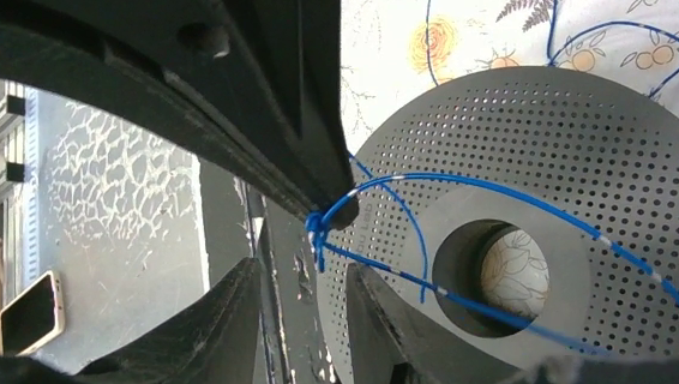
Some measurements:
Question: Determine whether point column 431, row 192 is positioned at a distance of less than 10 centimeters from the camera. (yes/no)
Answer: No.

Question: Distance from point column 18, row 88 to point column 431, row 192?
Answer: 77.7 centimeters.

Question: Does the camera see point column 143, row 47 from a shorter distance than point column 391, row 177? (yes/no)
Answer: Yes.

Question: So how far away from us is point column 451, row 120 in this picture?
Answer: 26.6 centimeters.

Question: Given point column 18, row 88 and point column 360, row 96, return the one closer to the camera.
Answer: Point column 360, row 96.

Question: Is point column 384, row 377 more than 10 centimeters from where the picture was taken? (yes/no)
Answer: No.

Question: I need the actual distance from point column 451, row 120 to point column 384, row 377, not the on-screen one.
Answer: 20.5 centimeters.

